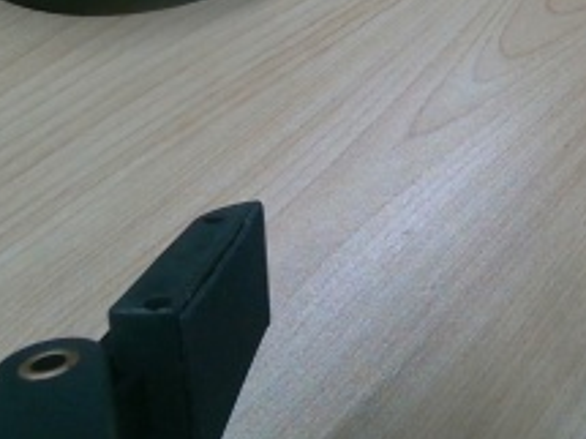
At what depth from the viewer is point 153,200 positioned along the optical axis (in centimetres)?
16.7

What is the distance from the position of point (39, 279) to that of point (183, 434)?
0.320 feet

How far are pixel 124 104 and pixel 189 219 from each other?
5.1cm

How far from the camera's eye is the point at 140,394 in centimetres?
7.2

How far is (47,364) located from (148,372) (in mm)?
11

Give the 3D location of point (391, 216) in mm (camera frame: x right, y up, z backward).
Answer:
(26, 1, -153)

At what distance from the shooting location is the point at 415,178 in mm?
159

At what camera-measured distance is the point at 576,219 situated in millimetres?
144

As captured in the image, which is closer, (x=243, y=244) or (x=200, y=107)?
(x=243, y=244)

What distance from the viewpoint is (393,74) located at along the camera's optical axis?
0.603 feet

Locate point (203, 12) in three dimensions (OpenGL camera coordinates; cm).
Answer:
(-3.0, 7.2, -21.3)

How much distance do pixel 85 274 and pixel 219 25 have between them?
98 millimetres

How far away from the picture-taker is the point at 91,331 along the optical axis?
0.147 meters

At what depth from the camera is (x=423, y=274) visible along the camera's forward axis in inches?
5.60

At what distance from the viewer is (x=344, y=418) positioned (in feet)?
0.412

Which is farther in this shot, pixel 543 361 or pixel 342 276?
pixel 342 276

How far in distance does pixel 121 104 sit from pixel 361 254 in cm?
9.2

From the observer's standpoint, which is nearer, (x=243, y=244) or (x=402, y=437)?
(x=243, y=244)

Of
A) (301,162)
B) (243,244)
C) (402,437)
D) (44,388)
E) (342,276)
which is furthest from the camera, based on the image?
(301,162)

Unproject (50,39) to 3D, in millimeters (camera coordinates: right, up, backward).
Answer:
(-80, 61, -213)

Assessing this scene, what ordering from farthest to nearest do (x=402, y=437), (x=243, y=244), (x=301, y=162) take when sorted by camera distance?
1. (x=301, y=162)
2. (x=402, y=437)
3. (x=243, y=244)

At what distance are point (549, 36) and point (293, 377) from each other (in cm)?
13.8

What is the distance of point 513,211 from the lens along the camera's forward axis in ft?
0.487
